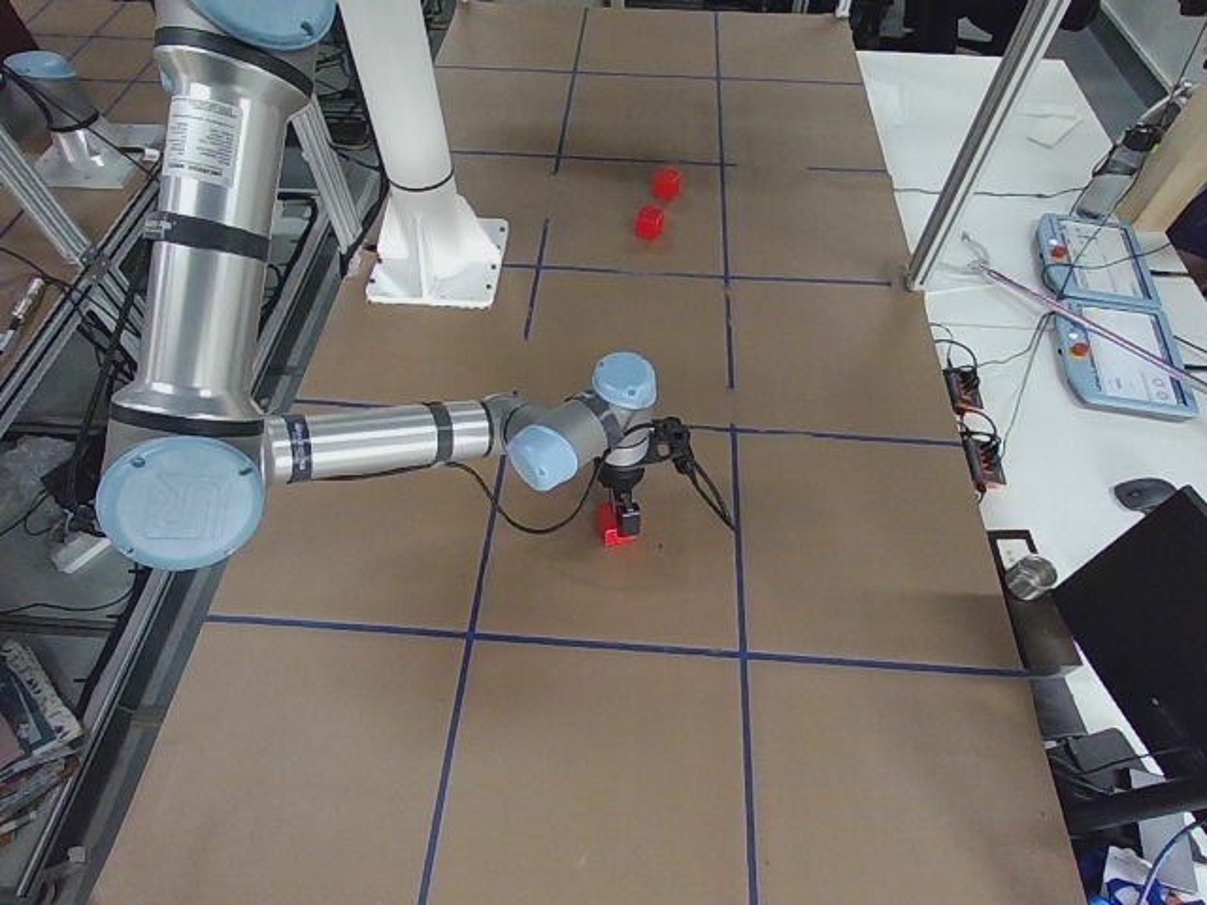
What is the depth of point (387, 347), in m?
1.35
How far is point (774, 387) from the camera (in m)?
1.30
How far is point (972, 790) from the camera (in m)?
0.91
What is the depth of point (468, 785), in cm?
91.0
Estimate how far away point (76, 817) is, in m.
1.61
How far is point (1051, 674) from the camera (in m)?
1.06
